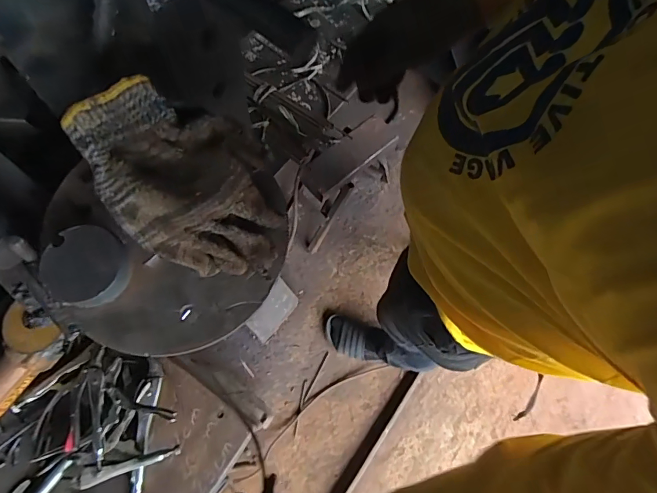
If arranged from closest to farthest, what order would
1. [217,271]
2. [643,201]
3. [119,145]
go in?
[643,201] → [119,145] → [217,271]

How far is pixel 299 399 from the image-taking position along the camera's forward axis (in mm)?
1183

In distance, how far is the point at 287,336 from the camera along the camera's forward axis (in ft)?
4.04

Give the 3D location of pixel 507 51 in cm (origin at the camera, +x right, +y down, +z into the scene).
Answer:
(12.2, -13.4, 29.3)

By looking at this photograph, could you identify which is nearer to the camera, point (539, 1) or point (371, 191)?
point (539, 1)

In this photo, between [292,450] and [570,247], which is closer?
[570,247]

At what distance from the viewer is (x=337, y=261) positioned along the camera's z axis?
1.33 m

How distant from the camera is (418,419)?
121.9 centimetres

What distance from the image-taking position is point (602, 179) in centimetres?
17.3

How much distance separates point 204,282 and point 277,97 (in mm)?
725

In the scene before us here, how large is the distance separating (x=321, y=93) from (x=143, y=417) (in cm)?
80.7

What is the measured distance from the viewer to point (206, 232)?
14.26 inches

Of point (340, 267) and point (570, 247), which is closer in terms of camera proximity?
point (570, 247)

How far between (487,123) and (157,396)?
24.30 inches

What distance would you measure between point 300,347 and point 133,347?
874mm

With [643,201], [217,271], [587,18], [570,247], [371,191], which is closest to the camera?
[643,201]

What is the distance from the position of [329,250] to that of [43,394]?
2.829 ft

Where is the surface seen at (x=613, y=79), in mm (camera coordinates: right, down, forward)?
(123, -72, 186)

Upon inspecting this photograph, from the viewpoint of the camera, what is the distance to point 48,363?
648mm

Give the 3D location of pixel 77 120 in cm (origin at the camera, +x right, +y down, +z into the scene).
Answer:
(-20.7, -10.3, 33.2)

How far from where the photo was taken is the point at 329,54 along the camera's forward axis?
1.08m

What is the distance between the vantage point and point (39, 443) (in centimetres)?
63.5

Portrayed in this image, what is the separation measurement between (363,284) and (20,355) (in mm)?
915
